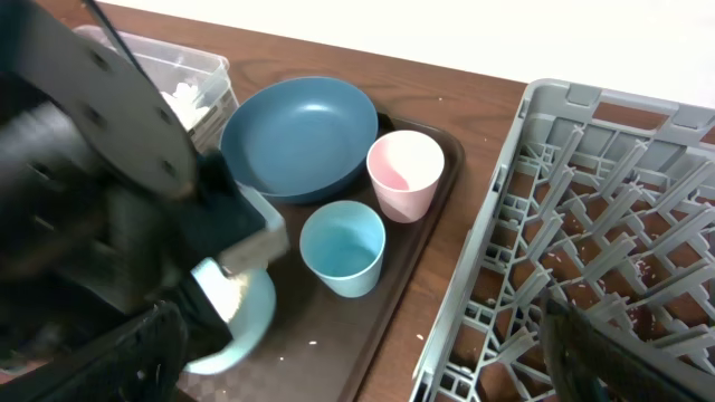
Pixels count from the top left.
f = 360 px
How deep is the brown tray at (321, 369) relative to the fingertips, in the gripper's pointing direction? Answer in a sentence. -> Moving straight along its axis, the tool tip reaches the level of the brown tray at (321, 369) after 17.1cm.
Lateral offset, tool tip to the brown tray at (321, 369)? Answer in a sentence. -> In the left-right direction, the brown tray at (321, 369) is displaced from the claw by 3.2cm left.
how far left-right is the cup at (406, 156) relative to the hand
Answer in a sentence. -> The side-to-side move that centers the gripper on the cup at (406, 156) is 5.3cm right.
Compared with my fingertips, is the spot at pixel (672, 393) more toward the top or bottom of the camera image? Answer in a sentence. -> The spot at pixel (672, 393) is nearer the bottom of the camera image than the fingertips.
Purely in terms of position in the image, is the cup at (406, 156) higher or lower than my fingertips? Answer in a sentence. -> In the image, the cup at (406, 156) appears higher than the fingertips.
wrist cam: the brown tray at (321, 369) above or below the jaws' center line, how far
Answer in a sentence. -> From the hand camera's perspective, the brown tray at (321, 369) is offset from the gripper centerline by 21.5cm down.
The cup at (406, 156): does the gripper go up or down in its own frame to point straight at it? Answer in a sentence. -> In gripper coordinates, pointing straight at the cup at (406, 156) requires the gripper to move down.
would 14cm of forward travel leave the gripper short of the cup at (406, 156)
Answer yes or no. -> Yes
